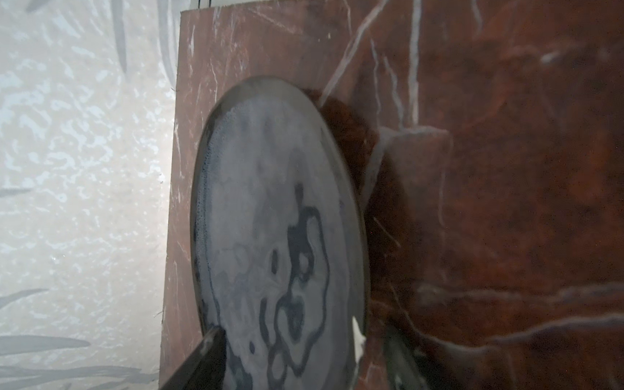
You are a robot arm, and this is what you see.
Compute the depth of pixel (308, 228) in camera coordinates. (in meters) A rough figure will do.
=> Roughly 0.11 m
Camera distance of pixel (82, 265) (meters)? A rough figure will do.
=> Roughly 0.31 m
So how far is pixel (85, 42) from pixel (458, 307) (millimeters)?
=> Roughly 355 mm
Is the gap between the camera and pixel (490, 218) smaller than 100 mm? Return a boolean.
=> True
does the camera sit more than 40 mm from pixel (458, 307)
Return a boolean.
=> True
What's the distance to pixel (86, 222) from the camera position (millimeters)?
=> Roughly 291 mm
